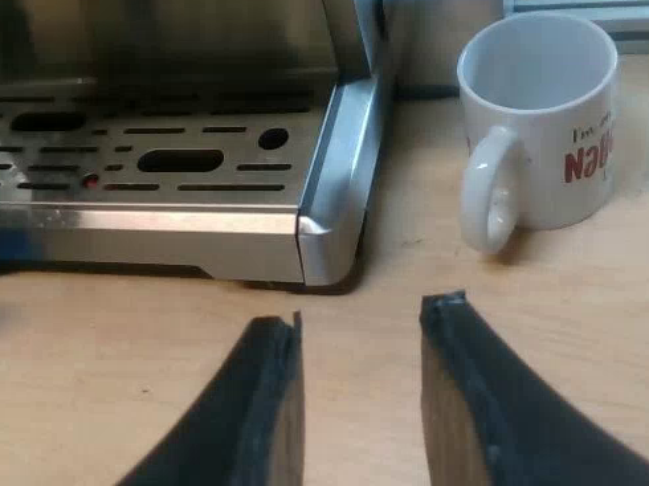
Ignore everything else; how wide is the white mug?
74 mm
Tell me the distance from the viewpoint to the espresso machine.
549 mm
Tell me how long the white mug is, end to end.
121 mm
